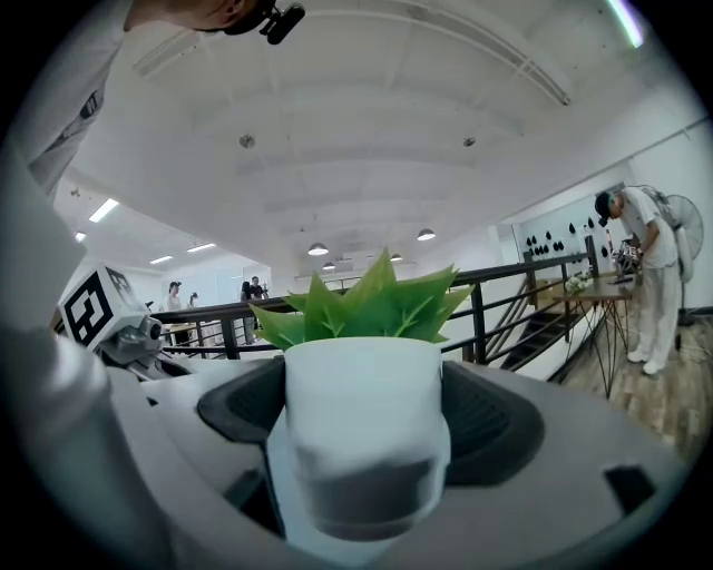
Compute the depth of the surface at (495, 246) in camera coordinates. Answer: Roughly 359.5 centimetres from the viewpoint.
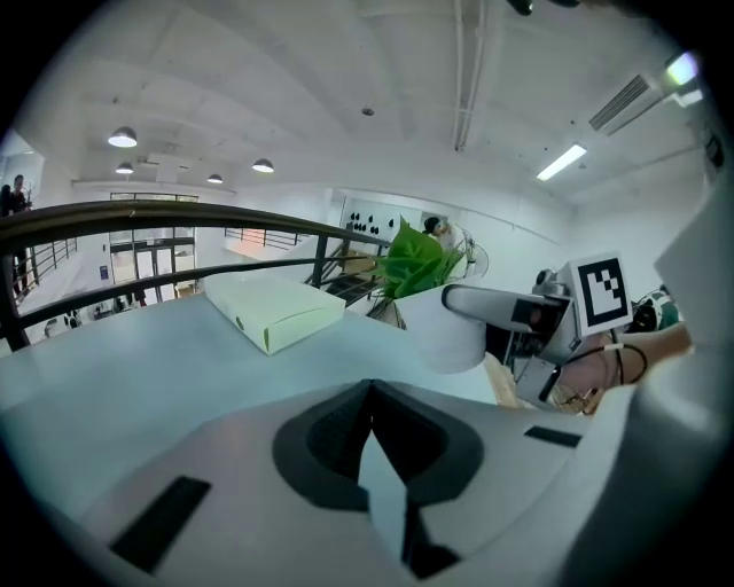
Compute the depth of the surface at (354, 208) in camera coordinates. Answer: Roughly 539.9 centimetres from the viewpoint.
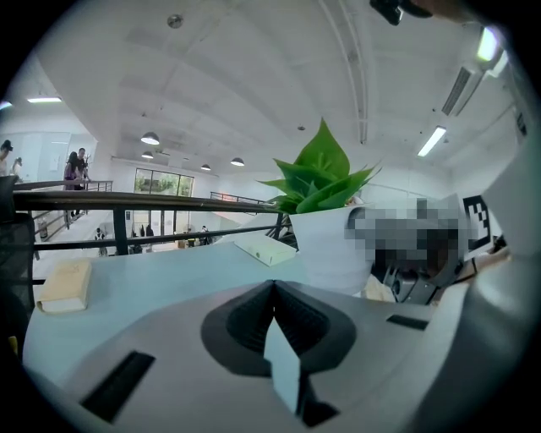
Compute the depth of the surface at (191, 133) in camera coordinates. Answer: Roughly 409.0 centimetres from the viewpoint.
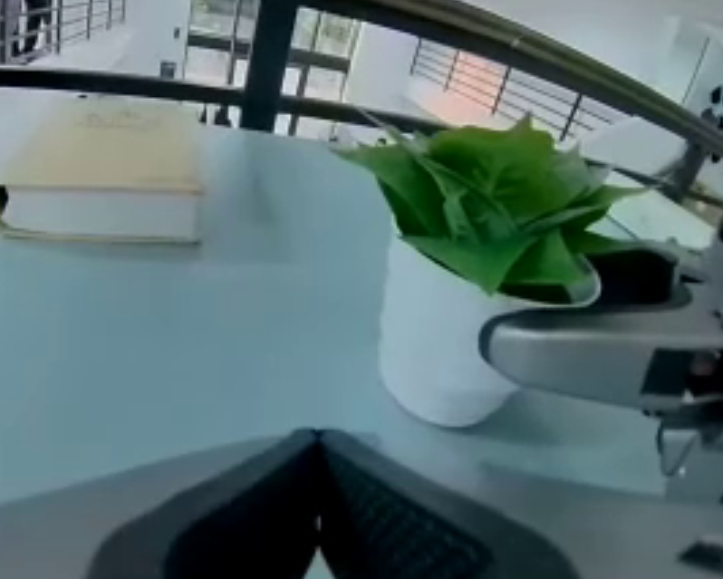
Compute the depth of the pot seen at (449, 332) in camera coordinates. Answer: Roughly 18.4 centimetres from the viewpoint.
